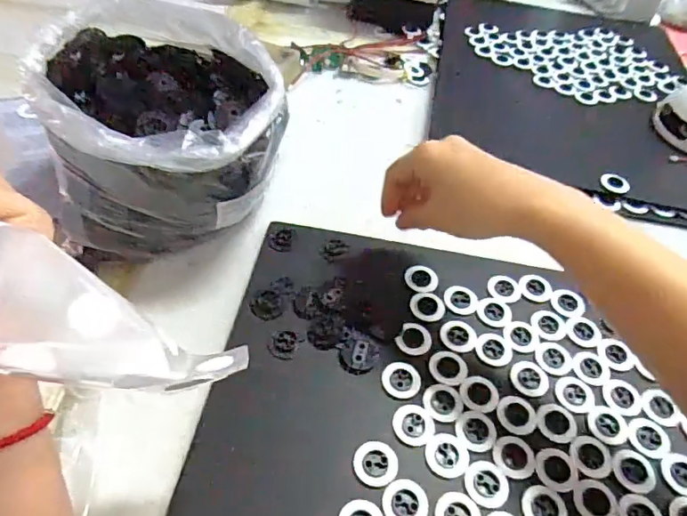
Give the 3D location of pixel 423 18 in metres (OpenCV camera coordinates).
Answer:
(0.121, -0.363, 0.765)

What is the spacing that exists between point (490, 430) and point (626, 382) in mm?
120

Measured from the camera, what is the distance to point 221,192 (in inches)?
14.56

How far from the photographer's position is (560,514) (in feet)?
1.060

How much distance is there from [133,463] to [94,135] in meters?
0.217

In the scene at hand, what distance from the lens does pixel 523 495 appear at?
329mm

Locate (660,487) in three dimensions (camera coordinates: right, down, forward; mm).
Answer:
(214, 155, 341)

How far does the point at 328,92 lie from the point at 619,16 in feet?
1.702

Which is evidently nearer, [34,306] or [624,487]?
[34,306]

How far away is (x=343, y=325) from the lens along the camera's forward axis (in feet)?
1.307

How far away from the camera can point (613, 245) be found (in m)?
0.295

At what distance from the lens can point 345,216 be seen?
48.3 centimetres

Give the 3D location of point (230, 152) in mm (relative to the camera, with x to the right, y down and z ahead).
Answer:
(-78, -73, 349)

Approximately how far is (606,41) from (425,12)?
26.5 cm

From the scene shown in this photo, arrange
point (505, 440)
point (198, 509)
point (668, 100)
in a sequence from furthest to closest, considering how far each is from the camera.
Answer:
point (668, 100)
point (505, 440)
point (198, 509)

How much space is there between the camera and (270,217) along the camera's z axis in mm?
469

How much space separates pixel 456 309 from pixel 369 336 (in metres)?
0.080

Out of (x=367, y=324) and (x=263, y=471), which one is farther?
(x=367, y=324)

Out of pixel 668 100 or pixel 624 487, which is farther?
pixel 668 100

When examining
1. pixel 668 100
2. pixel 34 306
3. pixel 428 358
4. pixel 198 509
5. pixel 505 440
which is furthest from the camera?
pixel 668 100

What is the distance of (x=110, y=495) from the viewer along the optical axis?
1.008 ft

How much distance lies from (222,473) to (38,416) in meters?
0.129

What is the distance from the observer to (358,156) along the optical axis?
556mm
